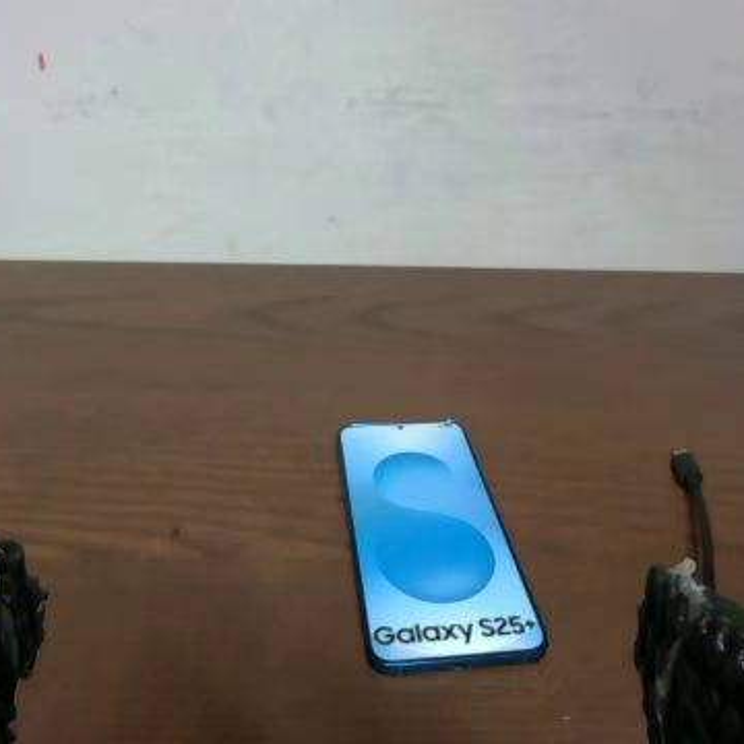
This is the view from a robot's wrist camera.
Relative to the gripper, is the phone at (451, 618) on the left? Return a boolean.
False
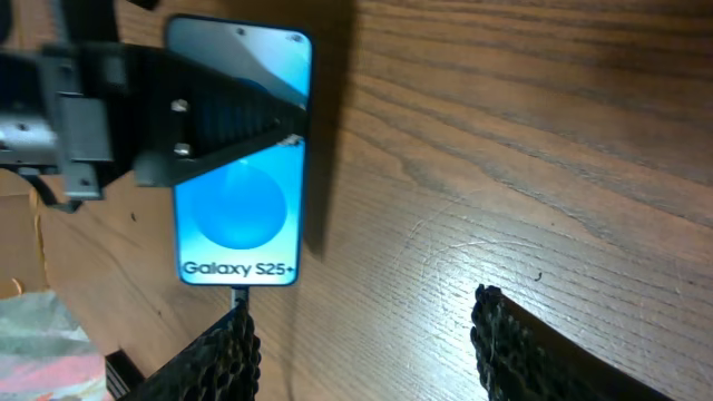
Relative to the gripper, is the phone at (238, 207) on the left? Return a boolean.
True
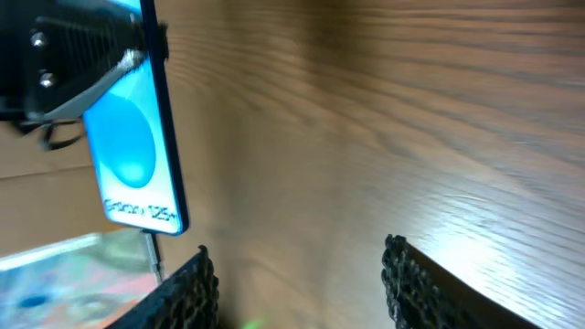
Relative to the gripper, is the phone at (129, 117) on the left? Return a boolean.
True
